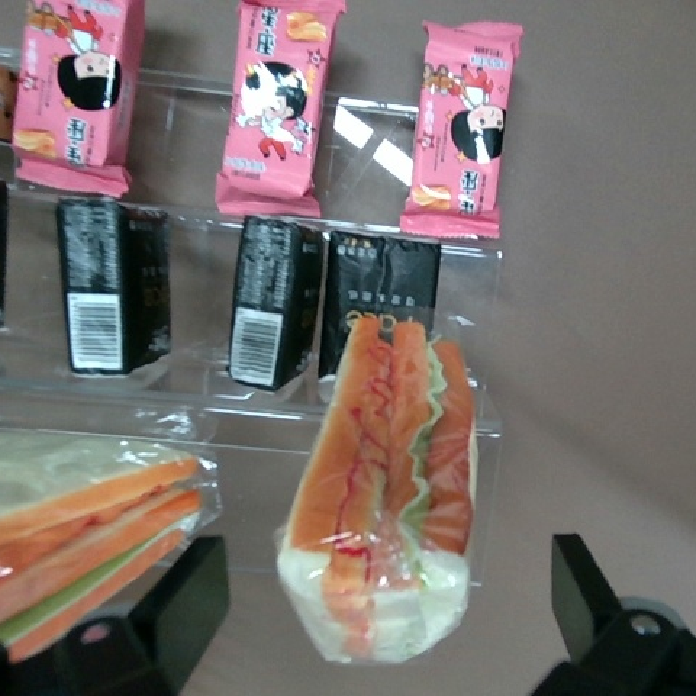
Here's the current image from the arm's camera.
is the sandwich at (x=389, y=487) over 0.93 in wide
Yep
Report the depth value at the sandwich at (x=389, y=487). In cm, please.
About 15.5 cm.
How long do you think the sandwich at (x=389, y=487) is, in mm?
I'd put the sandwich at (x=389, y=487) at 144 mm.
